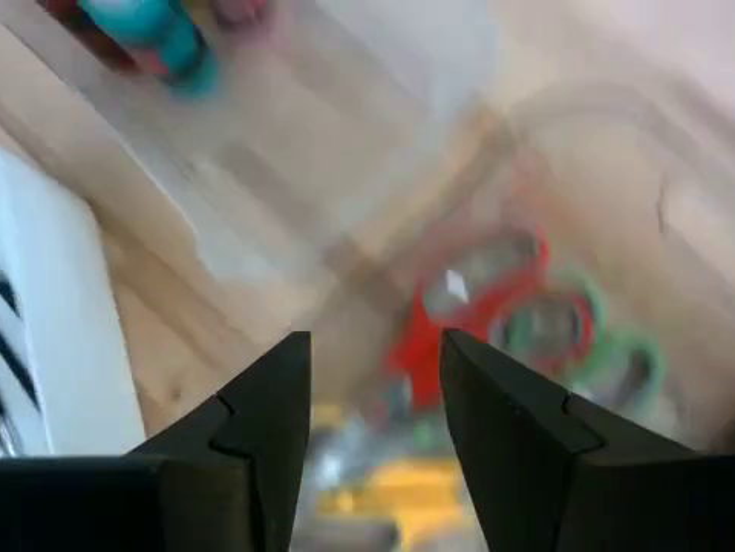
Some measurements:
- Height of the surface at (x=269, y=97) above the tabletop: 0.0 inches
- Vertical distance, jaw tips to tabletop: 6.0 inches
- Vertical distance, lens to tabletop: 10.4 inches
